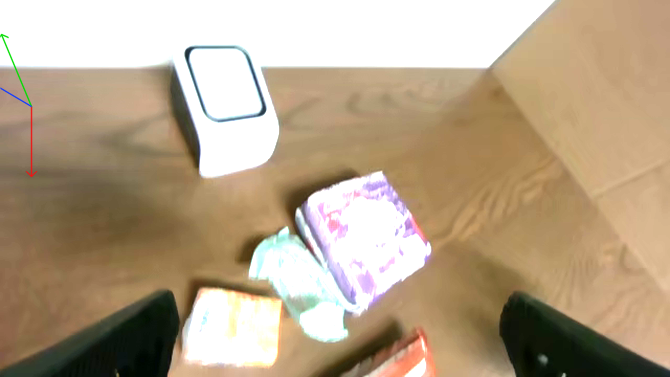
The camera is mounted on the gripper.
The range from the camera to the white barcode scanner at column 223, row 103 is 34 cm.
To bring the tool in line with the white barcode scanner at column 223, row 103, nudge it left.
